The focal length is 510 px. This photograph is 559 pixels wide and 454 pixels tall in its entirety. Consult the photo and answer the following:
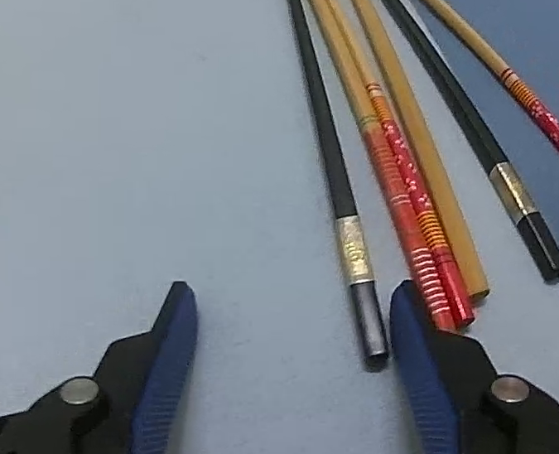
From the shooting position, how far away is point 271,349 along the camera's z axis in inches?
4.91

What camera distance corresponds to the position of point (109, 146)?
157mm

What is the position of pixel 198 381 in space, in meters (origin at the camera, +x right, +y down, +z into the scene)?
(-0.020, 0.038, 0.119)

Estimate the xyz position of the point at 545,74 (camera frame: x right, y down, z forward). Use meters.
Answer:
(0.112, -0.062, 0.185)

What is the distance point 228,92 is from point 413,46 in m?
0.078

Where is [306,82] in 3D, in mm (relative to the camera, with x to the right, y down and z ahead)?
(9, -50, 173)

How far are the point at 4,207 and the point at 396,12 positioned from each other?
0.171 m

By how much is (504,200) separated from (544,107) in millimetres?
50

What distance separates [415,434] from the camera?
11.3 cm

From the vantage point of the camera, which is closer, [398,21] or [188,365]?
[188,365]

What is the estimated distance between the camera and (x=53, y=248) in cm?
13.6

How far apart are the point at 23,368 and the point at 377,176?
0.382 ft

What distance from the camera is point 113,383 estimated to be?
0.284 ft

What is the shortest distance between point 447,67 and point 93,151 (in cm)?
13.1

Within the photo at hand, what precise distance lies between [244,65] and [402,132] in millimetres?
63

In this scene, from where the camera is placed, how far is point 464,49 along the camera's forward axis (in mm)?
191

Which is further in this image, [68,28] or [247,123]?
[68,28]

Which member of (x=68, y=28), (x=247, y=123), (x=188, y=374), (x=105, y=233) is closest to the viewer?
(x=188, y=374)

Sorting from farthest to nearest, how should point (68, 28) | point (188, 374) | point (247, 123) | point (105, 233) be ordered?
point (68, 28), point (247, 123), point (105, 233), point (188, 374)

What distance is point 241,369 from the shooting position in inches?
4.78

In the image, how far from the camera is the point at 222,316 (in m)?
0.129

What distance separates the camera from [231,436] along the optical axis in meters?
0.113
